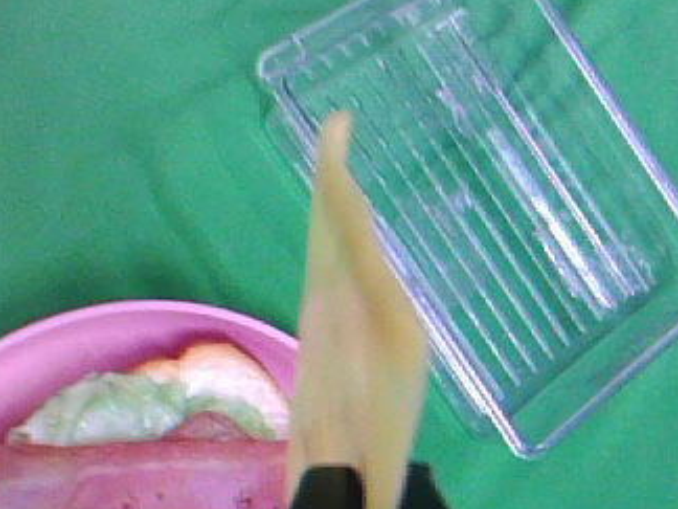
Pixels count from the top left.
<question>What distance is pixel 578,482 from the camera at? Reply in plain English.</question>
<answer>The depth of pixel 578,482 is 461 millimetres.</answer>
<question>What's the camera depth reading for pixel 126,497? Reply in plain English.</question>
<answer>The camera sees pixel 126,497 at a depth of 364 millimetres.</answer>
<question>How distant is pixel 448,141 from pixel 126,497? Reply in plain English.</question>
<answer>Pixel 448,141 lies at a distance from pixel 126,497 of about 215 millimetres.</answer>
